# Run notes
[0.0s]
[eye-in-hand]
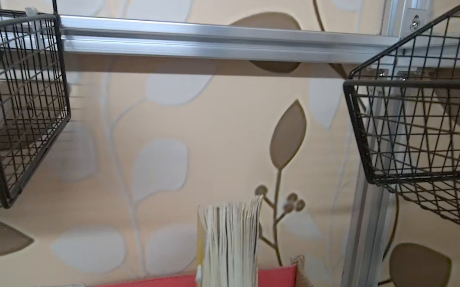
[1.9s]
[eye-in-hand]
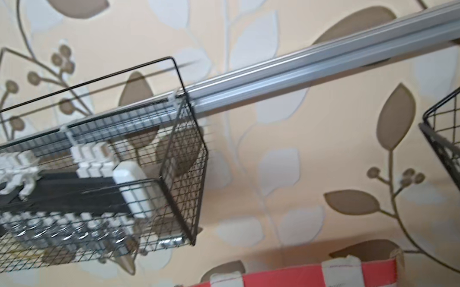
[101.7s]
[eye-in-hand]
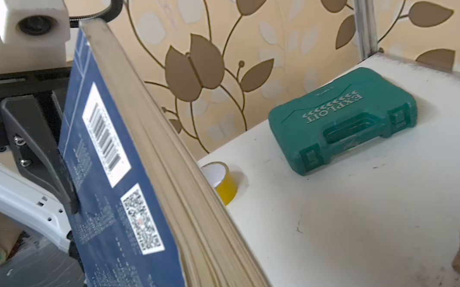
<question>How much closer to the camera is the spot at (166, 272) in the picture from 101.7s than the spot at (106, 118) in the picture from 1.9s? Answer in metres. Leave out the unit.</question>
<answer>0.257</answer>
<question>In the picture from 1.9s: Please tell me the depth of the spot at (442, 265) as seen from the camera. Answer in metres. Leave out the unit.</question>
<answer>0.461</answer>
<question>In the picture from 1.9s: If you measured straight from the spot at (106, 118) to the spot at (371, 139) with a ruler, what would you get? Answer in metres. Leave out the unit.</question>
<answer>0.356</answer>
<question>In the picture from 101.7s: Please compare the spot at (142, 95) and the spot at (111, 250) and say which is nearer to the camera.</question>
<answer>spot at (142, 95)</answer>
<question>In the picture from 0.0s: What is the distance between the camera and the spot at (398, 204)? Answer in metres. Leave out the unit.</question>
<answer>0.382</answer>
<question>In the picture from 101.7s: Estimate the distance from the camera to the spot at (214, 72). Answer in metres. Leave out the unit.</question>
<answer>0.780</answer>
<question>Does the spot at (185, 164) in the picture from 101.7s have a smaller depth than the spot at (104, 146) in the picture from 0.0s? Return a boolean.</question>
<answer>true</answer>
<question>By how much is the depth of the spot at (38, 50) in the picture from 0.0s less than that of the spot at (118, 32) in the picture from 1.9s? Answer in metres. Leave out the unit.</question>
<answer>0.128</answer>
